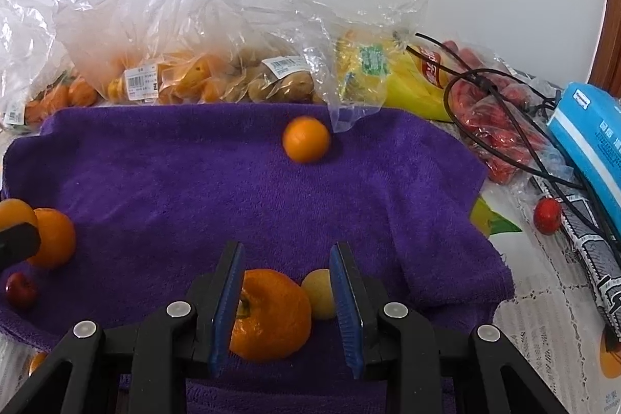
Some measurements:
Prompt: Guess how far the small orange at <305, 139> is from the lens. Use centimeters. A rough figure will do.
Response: roughly 23 cm

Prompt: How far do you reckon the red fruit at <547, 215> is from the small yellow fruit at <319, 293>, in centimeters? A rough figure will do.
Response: roughly 18 cm

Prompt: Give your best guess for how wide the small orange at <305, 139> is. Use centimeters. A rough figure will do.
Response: roughly 4 cm

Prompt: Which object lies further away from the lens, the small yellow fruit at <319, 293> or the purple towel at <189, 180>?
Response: the purple towel

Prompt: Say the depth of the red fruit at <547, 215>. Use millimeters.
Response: roughly 170 mm

